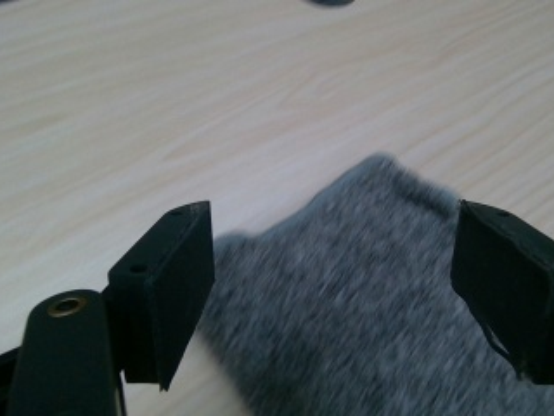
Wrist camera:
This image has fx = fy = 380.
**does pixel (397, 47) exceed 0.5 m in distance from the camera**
No.

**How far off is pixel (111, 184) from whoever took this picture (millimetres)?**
~197 mm.

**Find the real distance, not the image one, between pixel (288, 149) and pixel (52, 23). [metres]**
~0.181 m.

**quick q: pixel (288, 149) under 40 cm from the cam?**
Yes.

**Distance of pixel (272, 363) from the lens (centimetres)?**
~15.8 cm.

